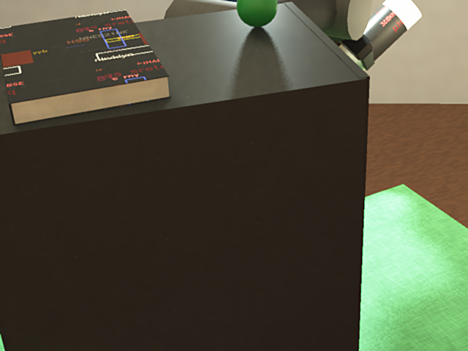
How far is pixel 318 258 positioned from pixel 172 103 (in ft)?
0.912

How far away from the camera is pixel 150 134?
80.9 cm

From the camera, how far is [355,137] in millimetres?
874

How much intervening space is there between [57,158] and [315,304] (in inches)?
15.13

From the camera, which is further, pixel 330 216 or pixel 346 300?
pixel 346 300

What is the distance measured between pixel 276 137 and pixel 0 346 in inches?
28.82

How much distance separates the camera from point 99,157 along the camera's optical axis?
80.8 cm

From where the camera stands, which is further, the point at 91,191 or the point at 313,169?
the point at 313,169

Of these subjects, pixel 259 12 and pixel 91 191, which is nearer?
pixel 91 191

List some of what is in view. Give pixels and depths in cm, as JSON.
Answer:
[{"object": "book", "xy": [78, 66], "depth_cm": 84.6}]

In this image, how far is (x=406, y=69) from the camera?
4072 mm

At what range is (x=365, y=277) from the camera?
1434mm

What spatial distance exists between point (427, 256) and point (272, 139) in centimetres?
73.8

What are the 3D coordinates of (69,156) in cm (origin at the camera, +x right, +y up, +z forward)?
(-17.0, 1.9, 79.9)

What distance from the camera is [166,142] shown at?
81.9cm

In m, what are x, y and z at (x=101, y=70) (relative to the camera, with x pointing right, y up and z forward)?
(-0.143, 0.113, 0.834)

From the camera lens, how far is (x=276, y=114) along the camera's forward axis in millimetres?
835

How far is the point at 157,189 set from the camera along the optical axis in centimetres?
84.4
